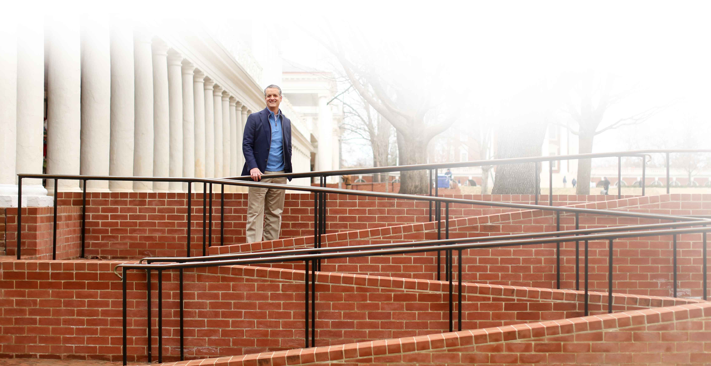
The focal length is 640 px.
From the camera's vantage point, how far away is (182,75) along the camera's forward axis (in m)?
15.3

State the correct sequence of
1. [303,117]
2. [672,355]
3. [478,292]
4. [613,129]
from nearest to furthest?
[672,355]
[478,292]
[613,129]
[303,117]

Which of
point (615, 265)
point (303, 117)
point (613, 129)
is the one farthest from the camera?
point (303, 117)

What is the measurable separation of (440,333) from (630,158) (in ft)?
250

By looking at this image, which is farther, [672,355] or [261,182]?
[261,182]

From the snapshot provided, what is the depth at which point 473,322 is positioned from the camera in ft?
18.6

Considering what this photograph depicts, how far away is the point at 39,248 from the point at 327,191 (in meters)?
3.01

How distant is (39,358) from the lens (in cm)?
577

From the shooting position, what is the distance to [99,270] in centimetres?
580

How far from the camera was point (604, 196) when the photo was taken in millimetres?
8734

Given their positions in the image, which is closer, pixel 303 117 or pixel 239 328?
pixel 239 328

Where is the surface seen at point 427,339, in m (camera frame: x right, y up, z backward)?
(0.55, -1.19, -4.85)

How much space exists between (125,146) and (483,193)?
15.7 meters

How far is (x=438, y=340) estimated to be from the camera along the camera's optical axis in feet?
15.8

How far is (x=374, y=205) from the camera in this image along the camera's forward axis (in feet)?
26.0

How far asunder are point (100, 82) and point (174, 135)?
12.4 feet

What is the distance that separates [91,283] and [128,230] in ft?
6.20

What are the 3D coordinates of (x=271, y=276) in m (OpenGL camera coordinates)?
(-0.74, -0.82, -5.65)

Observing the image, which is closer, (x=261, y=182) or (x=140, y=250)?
(x=261, y=182)

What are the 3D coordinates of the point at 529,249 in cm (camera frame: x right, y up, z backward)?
(184, -70, -675)

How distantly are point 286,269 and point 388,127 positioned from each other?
106 ft

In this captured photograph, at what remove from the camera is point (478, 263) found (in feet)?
22.3

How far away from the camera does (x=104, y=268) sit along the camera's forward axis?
579cm
